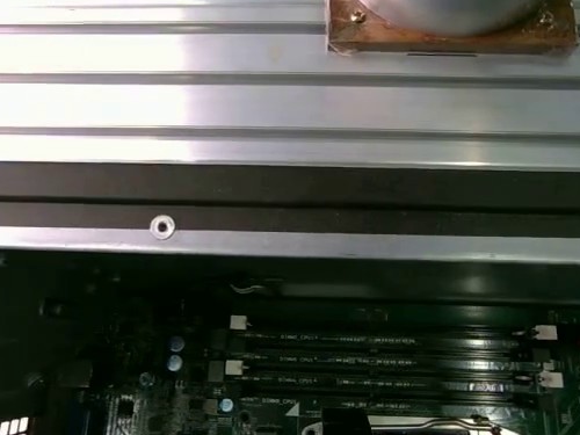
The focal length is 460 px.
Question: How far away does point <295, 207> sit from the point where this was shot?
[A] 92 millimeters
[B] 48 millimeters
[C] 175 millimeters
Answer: A

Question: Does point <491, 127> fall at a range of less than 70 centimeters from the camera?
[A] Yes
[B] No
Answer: A

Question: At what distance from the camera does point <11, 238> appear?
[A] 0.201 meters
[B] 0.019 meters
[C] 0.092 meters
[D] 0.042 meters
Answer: C

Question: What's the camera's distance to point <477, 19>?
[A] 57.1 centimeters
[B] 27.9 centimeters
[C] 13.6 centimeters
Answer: B

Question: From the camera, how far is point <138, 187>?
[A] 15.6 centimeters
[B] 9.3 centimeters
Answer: B

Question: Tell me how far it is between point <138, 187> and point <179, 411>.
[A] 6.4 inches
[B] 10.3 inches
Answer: A

